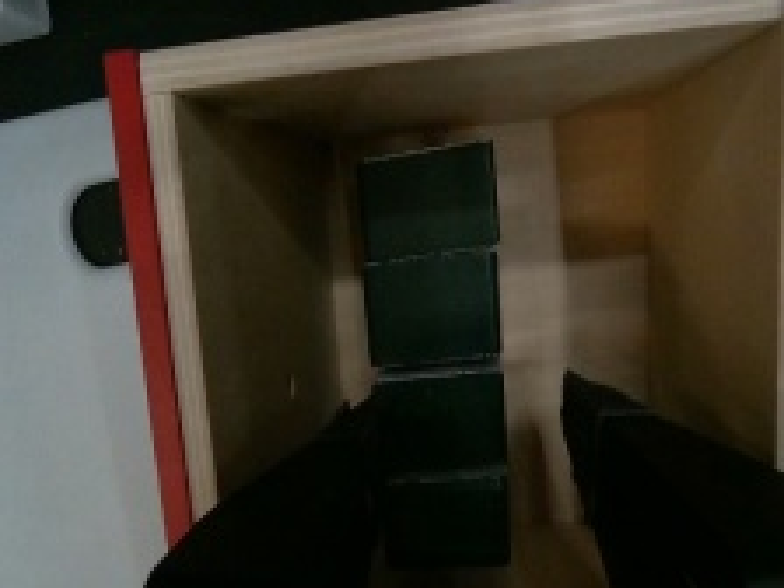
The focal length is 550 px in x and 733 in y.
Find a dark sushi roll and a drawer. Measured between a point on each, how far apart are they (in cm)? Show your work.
Dark sushi roll: pixel (439, 285), depth ≈ 13.3 cm
Drawer: pixel (211, 110), depth ≈ 11.3 cm
Difference in the image plane ≈ 5.3 cm
Depth difference = 13.3 − 11.3 = 2.0 cm
Distance = √(difference in the image plane² + depth difference²) = √(5.3² + 2.0²) = 5.7 cm
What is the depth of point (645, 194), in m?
0.176
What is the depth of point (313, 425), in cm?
16.6
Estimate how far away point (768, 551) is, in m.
0.073
